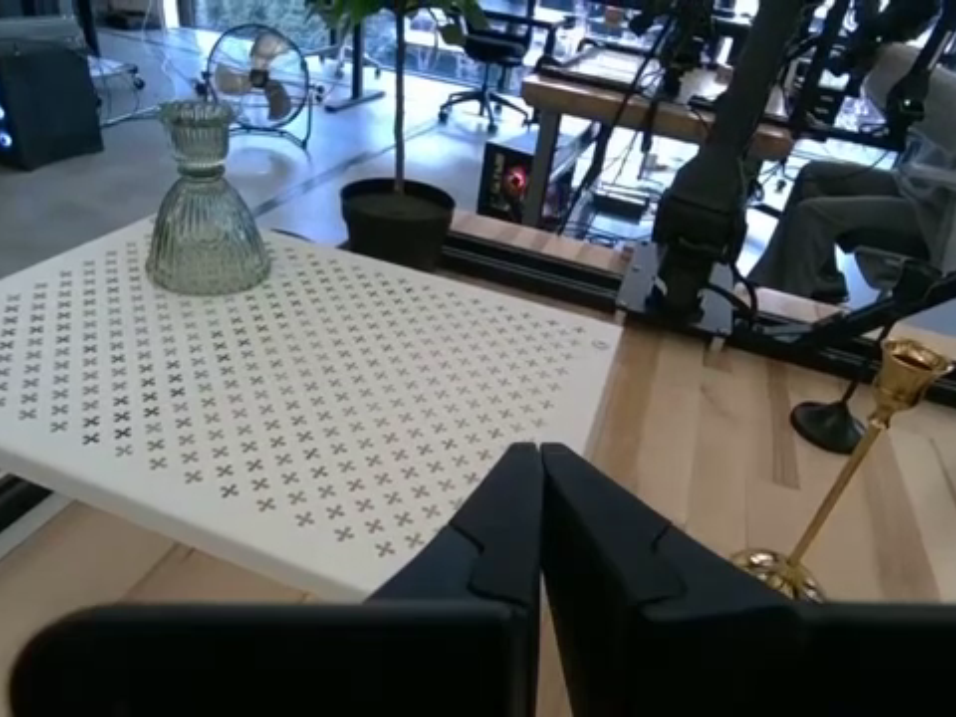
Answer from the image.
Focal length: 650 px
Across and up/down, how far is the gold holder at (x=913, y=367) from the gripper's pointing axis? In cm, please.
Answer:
right: 20.7, then down: 5.6
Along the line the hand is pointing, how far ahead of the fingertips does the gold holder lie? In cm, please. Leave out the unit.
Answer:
20.8
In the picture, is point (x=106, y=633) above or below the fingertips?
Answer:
below
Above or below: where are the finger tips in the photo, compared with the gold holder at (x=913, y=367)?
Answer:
below
